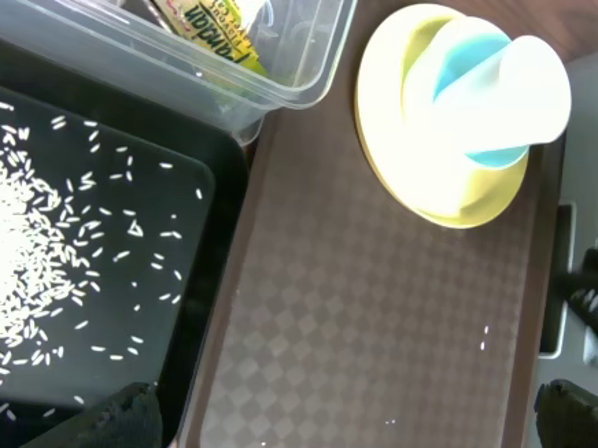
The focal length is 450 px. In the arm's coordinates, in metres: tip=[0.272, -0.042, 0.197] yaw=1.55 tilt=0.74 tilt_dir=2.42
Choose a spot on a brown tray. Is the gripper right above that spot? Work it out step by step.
Brown tray: at (362, 382)
Going straight down, the gripper lands at: (174, 327)
Gap right in the image ≈ 0.135 m
Gap up in the image ≈ -0.046 m
Image right, in the arm's axes = (cos(yaw), sin(yaw)) = (cos(1.55), sin(1.55)) = (0.021, 1.000)
Image up, in the arm's axes = (-sin(yaw), cos(yaw)) = (-1.000, 0.021)
Move = gap right · image right + gap up · image up = 0.135 · (0.021, 1.000) + (-0.046) · (-1.000, 0.021) = (0.049, 0.134) m
Target = tip + move = (0.272, -0.042) + (0.049, 0.134) = (0.321, 0.092) m
Length of the move = √(0.049² + 0.134²) = 0.143 m
Lined up (within 0.02 m)? 0.143 ≥ 0.02, so no
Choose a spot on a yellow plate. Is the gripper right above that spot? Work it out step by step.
Yellow plate: at (405, 33)
Going straight down, the gripper lands at: (174, 327)
Gap right in the image ≈ 0.164 m
Gap up in the image ≈ 0.229 m
Image right, in the arm's axes = (cos(yaw), sin(yaw)) = (cos(1.55), sin(1.55)) = (0.021, 1.000)
Image up, in the arm's axes = (-sin(yaw), cos(yaw)) = (-1.000, 0.021)
Move = gap right · image right + gap up · image up = 0.164 · (0.021, 1.000) + 0.229 · (-1.000, 0.021) = (-0.226, 0.169) m
Target = tip + move = (0.272, -0.042) + (-0.226, 0.169) = (0.046, 0.127) m
Length of the move = √((-0.226)² + 0.169²) = 0.282 m
Lined up (within 0.02 m)? 0.282 ≥ 0.02, so no
